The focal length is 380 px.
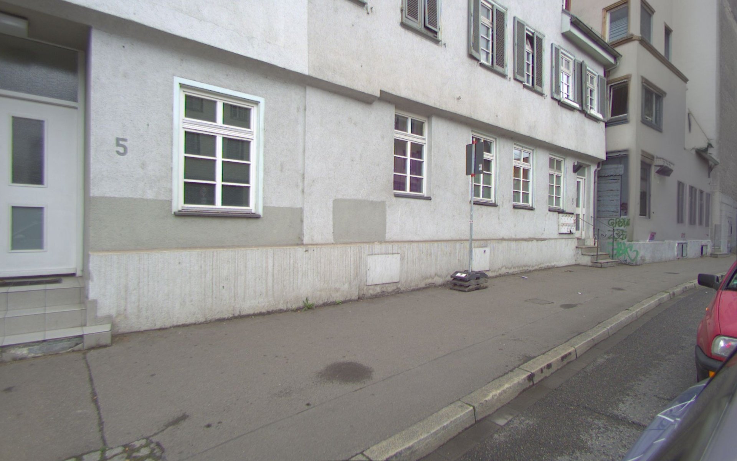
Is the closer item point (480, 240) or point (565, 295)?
point (565, 295)

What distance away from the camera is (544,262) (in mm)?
11101

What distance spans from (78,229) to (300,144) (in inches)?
124

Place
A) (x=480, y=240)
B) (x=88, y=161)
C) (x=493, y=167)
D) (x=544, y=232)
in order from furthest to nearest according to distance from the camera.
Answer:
1. (x=544, y=232)
2. (x=493, y=167)
3. (x=480, y=240)
4. (x=88, y=161)

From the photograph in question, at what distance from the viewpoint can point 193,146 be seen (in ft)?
16.7

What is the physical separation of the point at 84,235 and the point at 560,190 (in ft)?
40.5

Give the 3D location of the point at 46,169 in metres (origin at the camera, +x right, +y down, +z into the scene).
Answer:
(-3.93, -0.68, 4.73)

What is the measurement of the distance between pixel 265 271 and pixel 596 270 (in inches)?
382

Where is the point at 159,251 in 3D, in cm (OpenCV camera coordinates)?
(-247, 29, 461)

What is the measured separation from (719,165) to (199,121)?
20559mm

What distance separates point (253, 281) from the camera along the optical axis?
535 centimetres

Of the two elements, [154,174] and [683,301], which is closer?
[154,174]

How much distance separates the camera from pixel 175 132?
16.0ft

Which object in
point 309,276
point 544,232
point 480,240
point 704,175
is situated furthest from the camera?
point 704,175

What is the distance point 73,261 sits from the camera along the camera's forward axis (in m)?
4.96

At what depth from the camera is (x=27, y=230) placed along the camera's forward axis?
4710 mm

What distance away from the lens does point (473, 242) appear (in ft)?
28.9

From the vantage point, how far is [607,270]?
35.7 ft

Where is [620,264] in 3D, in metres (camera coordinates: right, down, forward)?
(8.54, 1.21, 12.66)

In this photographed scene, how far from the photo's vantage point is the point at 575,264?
12159 mm

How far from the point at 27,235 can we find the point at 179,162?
1.97m

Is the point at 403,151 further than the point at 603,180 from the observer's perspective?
No

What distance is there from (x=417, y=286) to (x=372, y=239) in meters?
1.44
